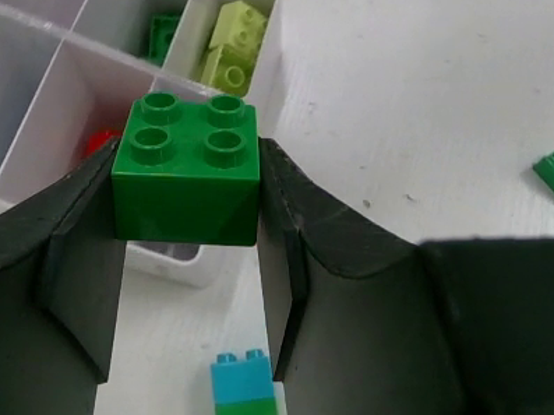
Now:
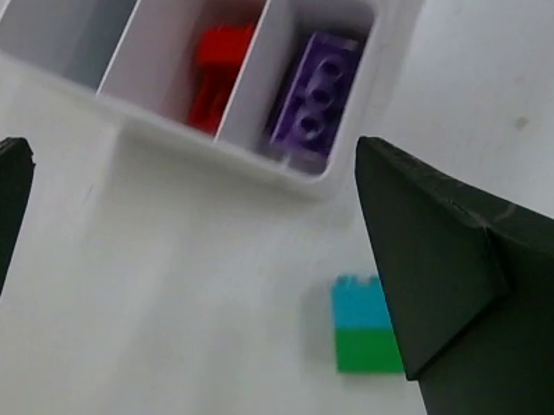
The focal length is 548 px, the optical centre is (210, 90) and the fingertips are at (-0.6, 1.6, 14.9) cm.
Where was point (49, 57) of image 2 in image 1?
out of view
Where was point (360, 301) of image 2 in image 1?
[237, 376]
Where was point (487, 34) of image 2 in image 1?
[335, 130]
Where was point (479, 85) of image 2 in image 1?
[331, 174]
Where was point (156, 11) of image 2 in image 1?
[45, 121]
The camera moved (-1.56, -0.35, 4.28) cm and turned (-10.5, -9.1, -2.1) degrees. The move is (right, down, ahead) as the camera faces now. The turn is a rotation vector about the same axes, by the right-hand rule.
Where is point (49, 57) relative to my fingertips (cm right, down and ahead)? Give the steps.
Same point in image 1: out of view, so can't triangulate
Depth ~ 26.7 cm
Right of the camera = (x - centre x) * depth / focal length = (49 - 210) * 26.7 / 548 = -7.8 cm
Down from the camera = (y - centre y) * depth / focal length = (57 - 90) * 26.7 / 548 = -1.6 cm
From the fingertips = (right, down, depth) - fingertips = (-7.8, -1.6, 26.7) - (-0.6, 1.6, 14.9) = (-7.2, -3.2, 11.8) cm
Would the fingertips close on that exact spot? no
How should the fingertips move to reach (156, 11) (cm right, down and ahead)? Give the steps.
Same point in image 1: (45, 121)
Lens distortion: small, but the shift is too small to rely on once the turn is undone
Depth ~ 26.0 cm
Right of the camera = (x - centre x) * depth / focal length = (156 - 210) * 26.0 / 548 = -2.6 cm
Down from the camera = (y - centre y) * depth / focal length = (11 - 90) * 26.0 / 548 = -3.7 cm
From the fingertips = (right, down, depth) - fingertips = (-2.6, -3.7, 26.0) - (-0.6, 1.6, 14.9) = (-2.0, -5.3, 11.1) cm
Would the fingertips close on that exact spot? no
